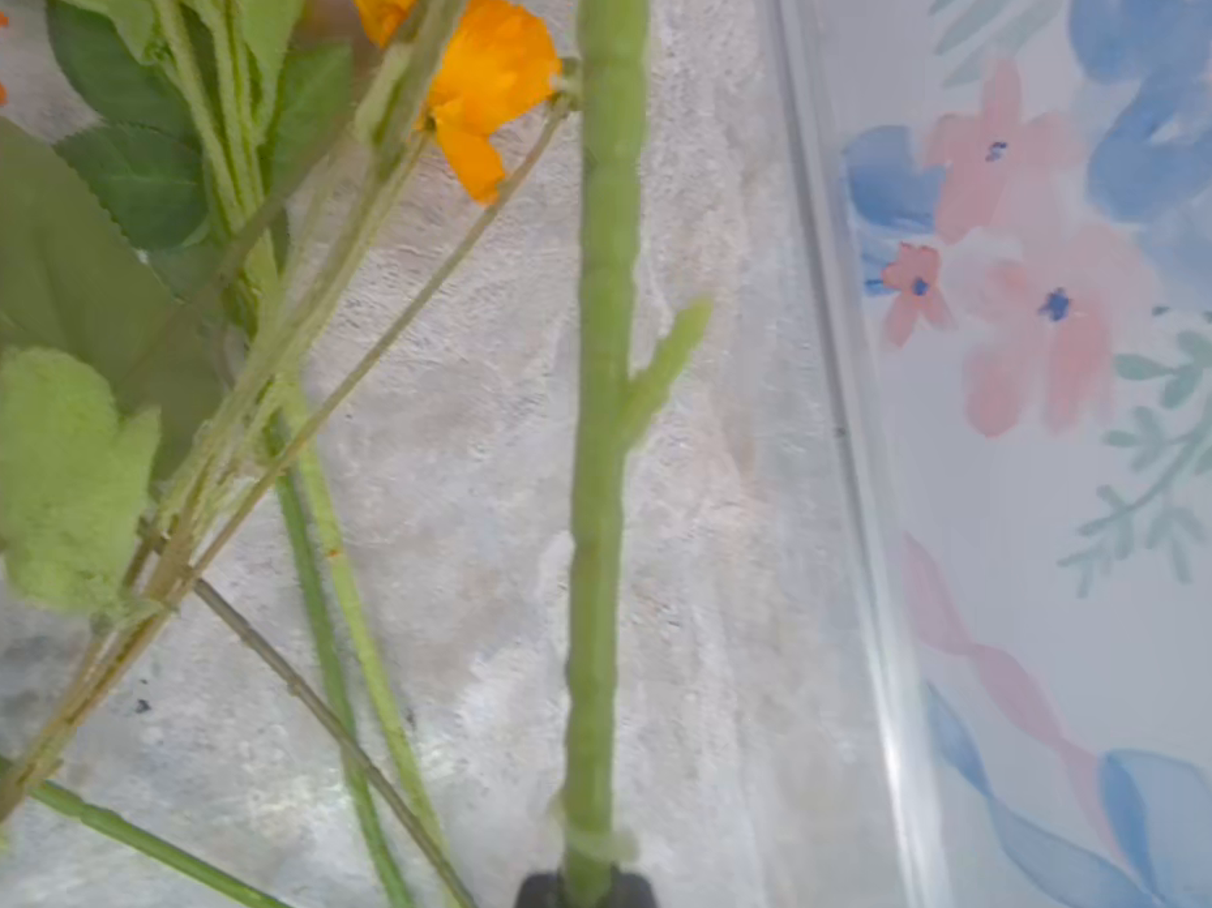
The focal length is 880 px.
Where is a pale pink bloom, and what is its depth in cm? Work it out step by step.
Pixel: (1003, 154)
Edge pixels: (927, 148), (1083, 158)
Apparent size = √((1083 − 927)² + (158 − 148)²) = 156 px
Real size ≈ 6.8 cm
Depth = focal length × real size / apparent size = 880 × 6.8 / 156 = 38.4 cm
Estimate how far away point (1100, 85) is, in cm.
33.0
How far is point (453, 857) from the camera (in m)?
0.285
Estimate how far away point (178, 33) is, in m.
0.242
